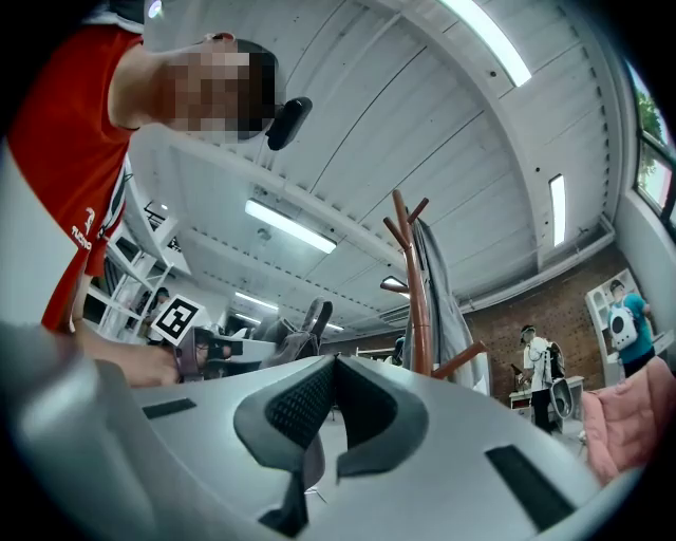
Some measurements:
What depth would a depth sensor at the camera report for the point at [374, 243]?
213 cm

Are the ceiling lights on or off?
Switched on

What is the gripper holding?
The gripper doesn't appear to be holding anything.

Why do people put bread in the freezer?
Freezing keeps bread from going mouldy, so it lasts longer.

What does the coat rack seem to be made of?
It seems to be made of wood.

